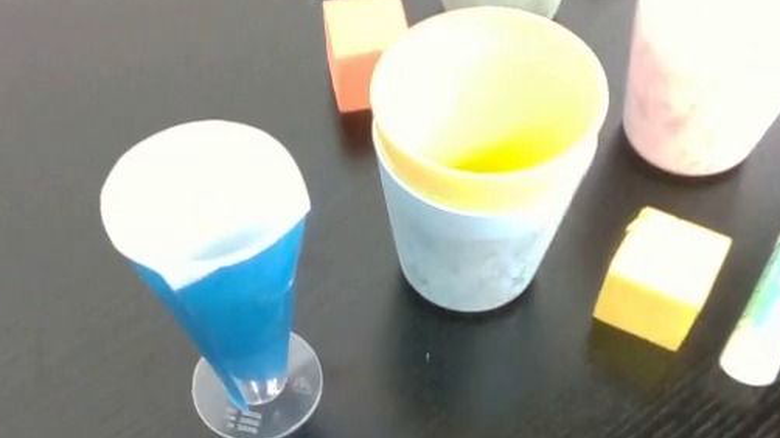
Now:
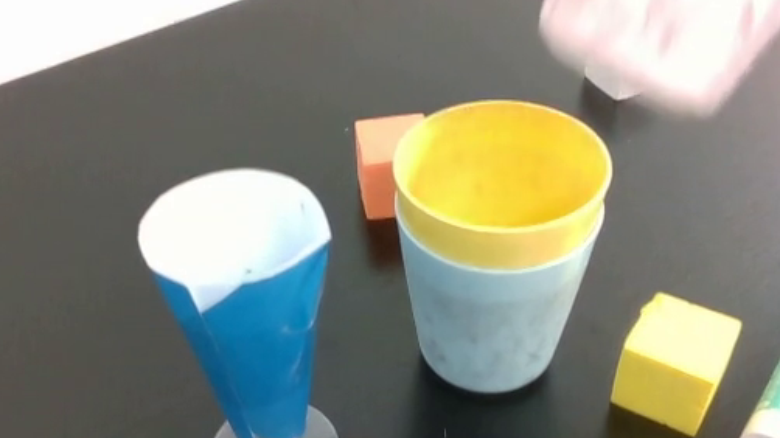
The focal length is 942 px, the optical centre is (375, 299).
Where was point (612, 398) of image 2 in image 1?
[595, 313]
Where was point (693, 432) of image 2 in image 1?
[675, 347]
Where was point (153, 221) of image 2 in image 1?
[114, 187]
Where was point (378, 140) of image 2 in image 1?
[350, 28]
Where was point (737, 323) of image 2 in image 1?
[726, 240]
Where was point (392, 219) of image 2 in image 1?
[367, 112]
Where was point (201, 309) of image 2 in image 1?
[175, 288]
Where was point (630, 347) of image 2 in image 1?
[615, 271]
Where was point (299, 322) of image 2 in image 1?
[278, 287]
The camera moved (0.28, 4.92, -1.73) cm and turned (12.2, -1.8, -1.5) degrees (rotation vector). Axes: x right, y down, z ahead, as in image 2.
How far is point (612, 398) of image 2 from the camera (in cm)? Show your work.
Match in image 1: (595, 313)
Lens distortion: small
Corrected for the turn = (595, 313) rotated by (-12.2, 1.8, 1.5) degrees = (630, 525)
Disparity in y = 525 - 398 = 127 px
Pixels from centre = 525 - 299 = 226 px
Depth = (focal length · move down - pixels from centre · move ahead) / disparity = (942 · 4.92 - 226 · (-1.73)) / 127 = (4634.64 - (-390.98)) / 127 = 5025.62 / 127 = 39.6 cm
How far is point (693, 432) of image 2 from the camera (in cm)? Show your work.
Match in image 1: (675, 347)
Lens distortion: small
Corrected for the turn = (675, 347) rotated by (-12.2, 1.8, 1.5) degrees = (715, 564)
Disparity in y = 564 - 432 = 132 px
Pixels from centre = 564 - 299 = 265 px
Depth = (focal length · move down - pixels from centre · move ahead) / disparity = (942 · 4.92 - 265 · (-1.73)) / 132 = (4634.64 - (-458.45)) / 132 = 5093.09 / 132 = 38.6 cm
